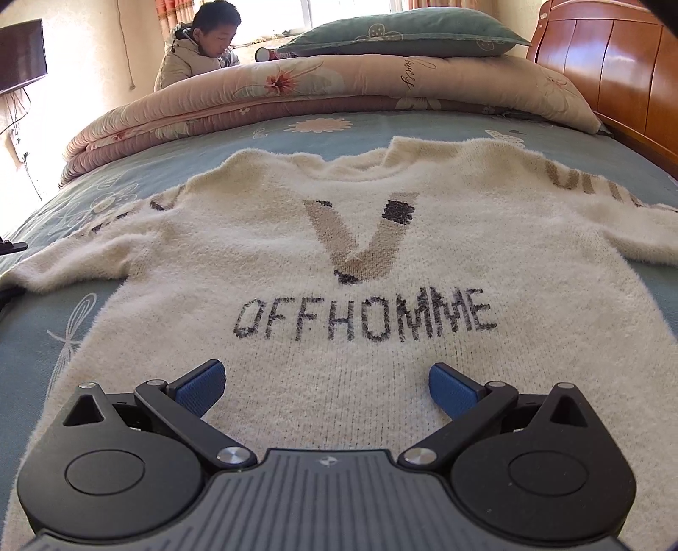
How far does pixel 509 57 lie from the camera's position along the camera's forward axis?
609 mm

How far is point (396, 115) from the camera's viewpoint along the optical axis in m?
0.656

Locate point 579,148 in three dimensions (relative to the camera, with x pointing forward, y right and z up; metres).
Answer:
(0.453, 0.528, 0.301)

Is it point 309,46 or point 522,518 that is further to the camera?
point 309,46

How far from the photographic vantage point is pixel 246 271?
9.10 inches

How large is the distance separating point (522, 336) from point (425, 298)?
0.063 meters

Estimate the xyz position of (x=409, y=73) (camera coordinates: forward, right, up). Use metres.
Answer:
(0.618, 0.199, 0.532)

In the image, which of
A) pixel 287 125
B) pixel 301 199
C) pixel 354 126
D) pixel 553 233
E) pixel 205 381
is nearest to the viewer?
pixel 205 381

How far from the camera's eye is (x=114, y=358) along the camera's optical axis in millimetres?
174

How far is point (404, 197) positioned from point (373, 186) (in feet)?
0.132

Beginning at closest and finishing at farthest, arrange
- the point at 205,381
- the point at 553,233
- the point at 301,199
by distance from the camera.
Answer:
the point at 205,381
the point at 553,233
the point at 301,199

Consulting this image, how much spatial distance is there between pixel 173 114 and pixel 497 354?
1020 millimetres

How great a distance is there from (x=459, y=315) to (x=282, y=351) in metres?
0.102

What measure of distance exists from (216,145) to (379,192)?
48.5cm

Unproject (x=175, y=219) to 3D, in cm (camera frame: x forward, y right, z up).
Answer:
(30.3, -16.3, 7.7)

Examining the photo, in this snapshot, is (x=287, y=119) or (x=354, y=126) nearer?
(x=354, y=126)

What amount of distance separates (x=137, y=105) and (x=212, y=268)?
3.121 ft

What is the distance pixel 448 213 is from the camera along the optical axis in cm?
25.5

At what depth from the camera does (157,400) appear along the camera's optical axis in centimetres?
7.5

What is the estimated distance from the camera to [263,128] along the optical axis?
68.5 cm

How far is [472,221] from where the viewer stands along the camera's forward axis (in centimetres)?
24.1

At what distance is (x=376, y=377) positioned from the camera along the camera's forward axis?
14.9 centimetres

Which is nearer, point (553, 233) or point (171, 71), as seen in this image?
point (553, 233)
